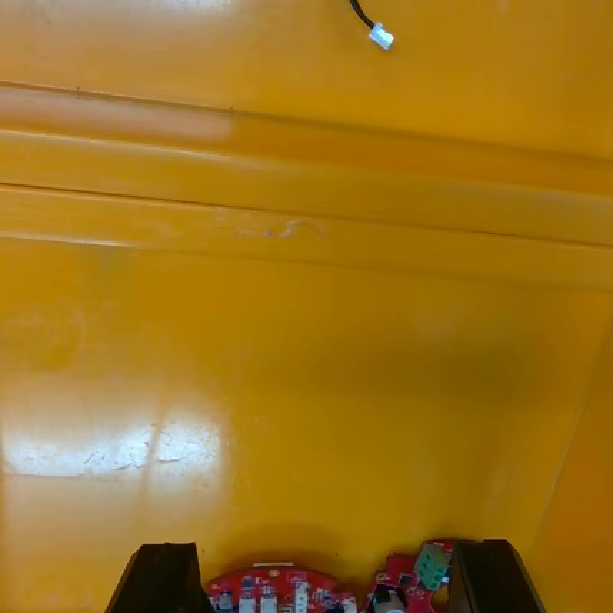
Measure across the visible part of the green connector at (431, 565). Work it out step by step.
Physical span ≈ 2.0 cm
Opposite edges: (423, 583), (441, 547)
Span in the image = √((441 - 423)² + (583 - 547)²) = 40 px
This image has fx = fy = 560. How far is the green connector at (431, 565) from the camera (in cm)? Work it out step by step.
Distance from the camera = focal length × physical span / span in the image = 560 × 2.0 / 40 = 28.0 cm
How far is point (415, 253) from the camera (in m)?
0.167
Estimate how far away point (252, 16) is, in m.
0.196
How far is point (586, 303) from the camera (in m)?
0.251
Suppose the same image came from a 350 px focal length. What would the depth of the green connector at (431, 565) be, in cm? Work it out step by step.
Distance from the camera = focal length × physical span / span in the image = 350 × 2.0 / 40 = 17.5 cm
